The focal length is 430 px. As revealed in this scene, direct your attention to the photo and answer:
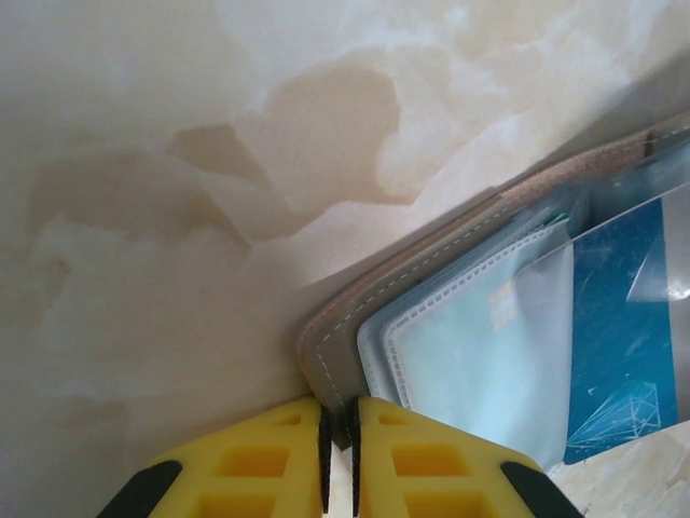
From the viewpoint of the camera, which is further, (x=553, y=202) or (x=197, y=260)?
(x=553, y=202)

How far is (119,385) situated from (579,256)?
103 millimetres

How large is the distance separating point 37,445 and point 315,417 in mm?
45

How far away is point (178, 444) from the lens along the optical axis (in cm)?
7.8

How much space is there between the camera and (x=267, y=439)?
0.070 m

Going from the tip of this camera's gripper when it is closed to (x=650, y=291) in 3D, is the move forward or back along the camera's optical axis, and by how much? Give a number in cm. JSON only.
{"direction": "forward", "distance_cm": 1.8}

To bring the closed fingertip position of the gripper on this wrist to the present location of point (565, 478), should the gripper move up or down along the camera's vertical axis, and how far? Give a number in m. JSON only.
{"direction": "down", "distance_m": 0.053}

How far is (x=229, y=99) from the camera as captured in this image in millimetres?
64

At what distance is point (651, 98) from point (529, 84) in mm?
50

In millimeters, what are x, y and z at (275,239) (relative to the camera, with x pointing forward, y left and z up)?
(75, 11, 4)

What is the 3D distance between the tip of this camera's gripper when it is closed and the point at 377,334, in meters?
0.022

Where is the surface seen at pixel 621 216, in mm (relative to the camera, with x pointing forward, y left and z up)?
(100, -68, 11)

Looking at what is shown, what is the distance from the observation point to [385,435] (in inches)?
2.81

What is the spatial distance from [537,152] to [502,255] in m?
0.027

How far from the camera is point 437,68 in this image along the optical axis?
79mm

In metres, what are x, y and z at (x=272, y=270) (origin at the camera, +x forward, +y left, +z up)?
(0.076, 0.012, -0.001)

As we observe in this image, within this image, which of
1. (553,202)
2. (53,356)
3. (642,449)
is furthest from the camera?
(642,449)

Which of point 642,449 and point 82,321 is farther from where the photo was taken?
point 642,449

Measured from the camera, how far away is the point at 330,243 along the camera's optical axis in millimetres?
80

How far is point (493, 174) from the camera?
9.5 cm

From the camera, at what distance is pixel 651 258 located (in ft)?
0.353

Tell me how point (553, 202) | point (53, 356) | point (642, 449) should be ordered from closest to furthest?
point (53, 356) → point (553, 202) → point (642, 449)

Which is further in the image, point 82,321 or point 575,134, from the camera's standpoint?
point 575,134

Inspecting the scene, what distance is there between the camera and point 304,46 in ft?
0.218

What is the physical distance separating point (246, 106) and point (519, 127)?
2.46 inches

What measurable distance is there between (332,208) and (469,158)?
0.034m

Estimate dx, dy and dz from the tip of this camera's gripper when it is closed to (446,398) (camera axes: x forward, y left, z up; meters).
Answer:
(0.007, -0.025, 0.002)
